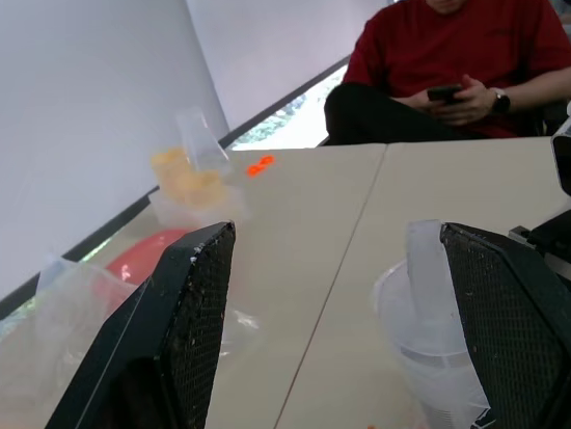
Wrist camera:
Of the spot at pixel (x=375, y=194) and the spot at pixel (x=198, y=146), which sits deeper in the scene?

The spot at pixel (x=198, y=146).

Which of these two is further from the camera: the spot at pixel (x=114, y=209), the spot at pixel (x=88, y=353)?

The spot at pixel (x=114, y=209).

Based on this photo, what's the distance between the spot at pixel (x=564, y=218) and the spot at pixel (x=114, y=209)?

78.5 centimeters.

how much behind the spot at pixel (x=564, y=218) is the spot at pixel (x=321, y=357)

20.1 centimeters.

